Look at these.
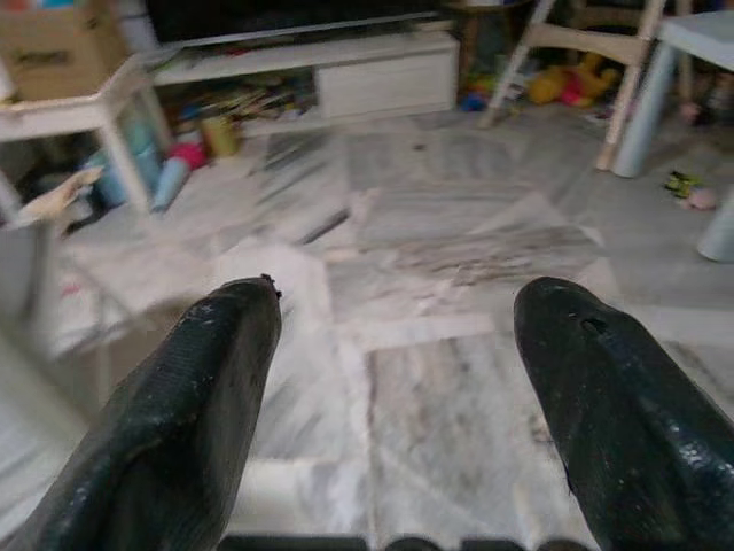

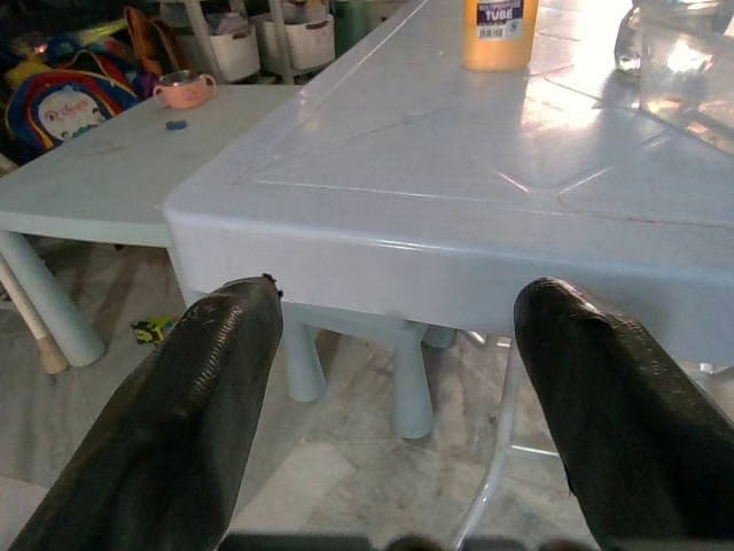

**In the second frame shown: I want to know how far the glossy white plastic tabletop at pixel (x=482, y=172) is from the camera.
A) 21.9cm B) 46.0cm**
A

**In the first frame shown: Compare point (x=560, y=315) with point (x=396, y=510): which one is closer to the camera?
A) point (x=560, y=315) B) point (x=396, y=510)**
A

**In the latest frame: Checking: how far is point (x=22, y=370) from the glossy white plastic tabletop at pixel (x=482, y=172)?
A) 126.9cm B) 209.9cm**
A

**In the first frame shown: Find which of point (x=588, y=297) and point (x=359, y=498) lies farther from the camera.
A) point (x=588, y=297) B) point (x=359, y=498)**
B

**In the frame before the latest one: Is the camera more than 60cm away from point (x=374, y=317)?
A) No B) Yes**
B

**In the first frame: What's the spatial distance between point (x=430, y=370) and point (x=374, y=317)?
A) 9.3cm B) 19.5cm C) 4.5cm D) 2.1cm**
B

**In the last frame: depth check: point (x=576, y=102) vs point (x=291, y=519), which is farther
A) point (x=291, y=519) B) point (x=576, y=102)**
A

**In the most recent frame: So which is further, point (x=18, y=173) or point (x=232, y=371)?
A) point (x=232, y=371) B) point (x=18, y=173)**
B

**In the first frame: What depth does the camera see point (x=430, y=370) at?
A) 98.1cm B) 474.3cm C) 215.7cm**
A

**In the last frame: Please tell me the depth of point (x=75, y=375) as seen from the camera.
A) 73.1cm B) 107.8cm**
B

